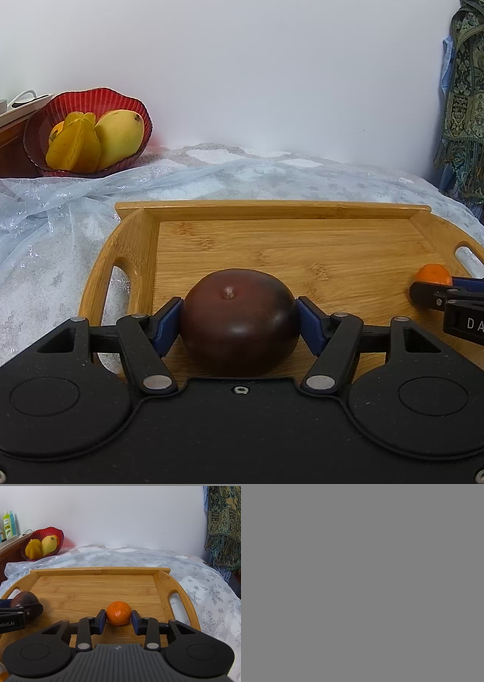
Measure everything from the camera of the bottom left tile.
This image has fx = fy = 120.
Input: For the surface at column 141, row 628 and the surface at column 43, row 627, which is farther from the camera? Reply in plain English.
Output: The surface at column 43, row 627 is further.
Input: For the bamboo tray at column 161, row 584 and the tangerine at column 118, row 613, which is farther from the camera? Reply in plain English.
Output: The bamboo tray is further.
Input: For the surface at column 27, row 558 and the surface at column 144, row 599, which is farther from the camera? Reply in plain English.
Output: The surface at column 27, row 558 is further.
Input: For the surface at column 137, row 598 and the surface at column 32, row 513, which is farther from the camera? Reply in plain English.
Output: The surface at column 32, row 513 is further.
